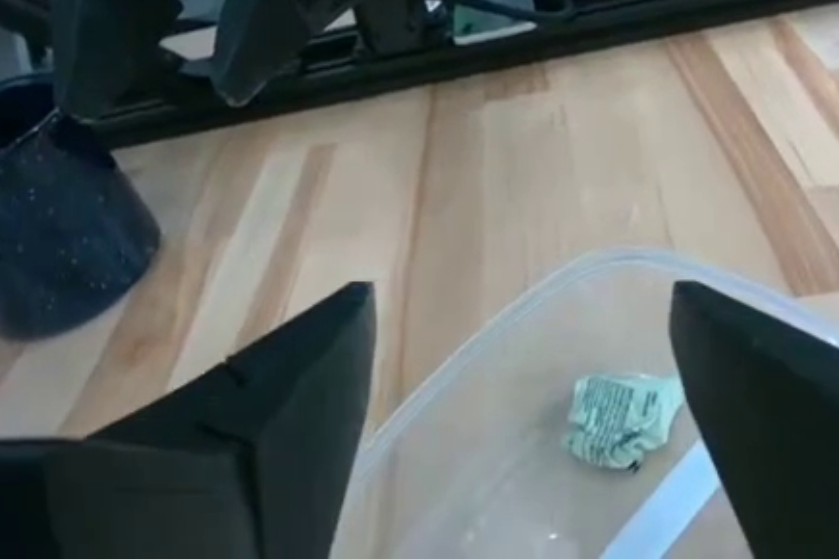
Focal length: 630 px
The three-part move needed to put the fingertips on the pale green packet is 1.4 in to the right, 2.8 in down and 2.6 in forward.
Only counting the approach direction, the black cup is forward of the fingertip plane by 5.5 in.
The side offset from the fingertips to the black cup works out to 7.9 in to the left.
